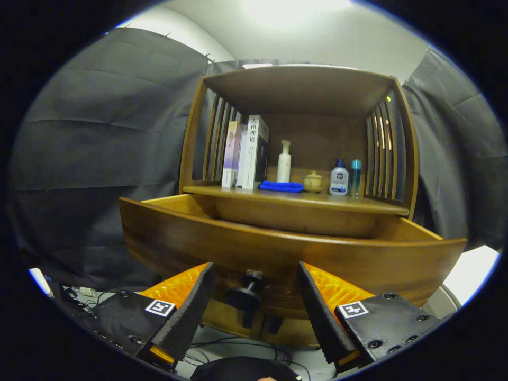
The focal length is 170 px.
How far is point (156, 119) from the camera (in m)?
0.79
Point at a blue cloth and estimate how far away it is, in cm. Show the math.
Pixel: (280, 187)
Edges: (260, 185), (303, 188)
Span in pixels = √((303 - 260)² + (188 - 185)²) = 43 px
Real span ≈ 13.3 cm
Depth = focal length × real span / span in pixels = 170 × 13.3 / 43 = 52.6 cm
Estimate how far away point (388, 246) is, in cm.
11.8
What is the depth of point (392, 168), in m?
0.35
